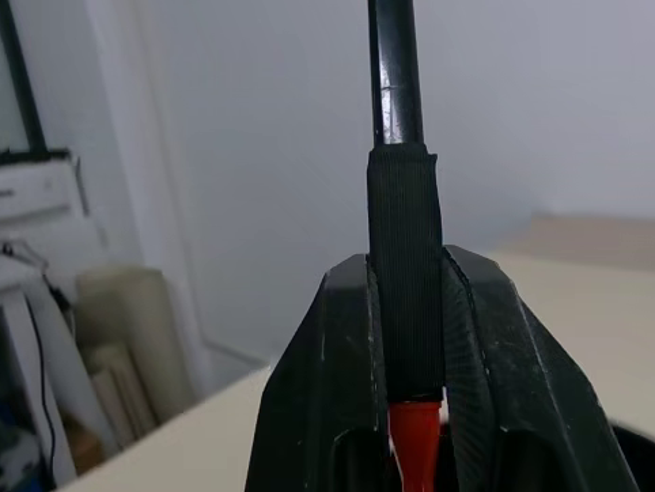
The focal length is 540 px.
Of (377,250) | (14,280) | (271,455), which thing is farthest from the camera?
(14,280)

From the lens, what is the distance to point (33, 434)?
1.101m

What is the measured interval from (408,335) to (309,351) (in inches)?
0.88

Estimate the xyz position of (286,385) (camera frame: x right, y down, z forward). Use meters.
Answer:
(-0.005, 0.017, 0.068)

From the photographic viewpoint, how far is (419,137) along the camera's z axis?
0.317ft

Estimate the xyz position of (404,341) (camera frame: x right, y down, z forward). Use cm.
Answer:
(1.2, 1.5, 8.7)

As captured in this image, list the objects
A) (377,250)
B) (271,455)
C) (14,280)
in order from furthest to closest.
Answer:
(14,280)
(377,250)
(271,455)

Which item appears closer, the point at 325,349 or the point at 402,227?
the point at 325,349

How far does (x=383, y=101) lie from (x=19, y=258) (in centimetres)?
118.1

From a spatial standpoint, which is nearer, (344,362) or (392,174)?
(344,362)

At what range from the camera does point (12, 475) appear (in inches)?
43.49

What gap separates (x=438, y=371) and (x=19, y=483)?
50.05 inches

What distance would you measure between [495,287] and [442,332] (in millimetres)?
13

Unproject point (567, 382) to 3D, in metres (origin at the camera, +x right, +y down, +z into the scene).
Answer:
(0.028, 0.016, 0.063)

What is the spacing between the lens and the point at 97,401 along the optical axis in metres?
1.214

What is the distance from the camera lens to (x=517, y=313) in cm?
7.3

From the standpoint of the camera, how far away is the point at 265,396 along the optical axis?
68 mm

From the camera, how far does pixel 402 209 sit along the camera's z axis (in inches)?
3.59

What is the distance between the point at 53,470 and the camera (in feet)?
3.528

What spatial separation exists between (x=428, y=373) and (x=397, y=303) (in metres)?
0.012

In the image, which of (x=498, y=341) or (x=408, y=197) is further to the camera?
(x=408, y=197)

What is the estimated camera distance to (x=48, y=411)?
104.1 cm

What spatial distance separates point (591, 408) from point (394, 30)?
2.89 inches
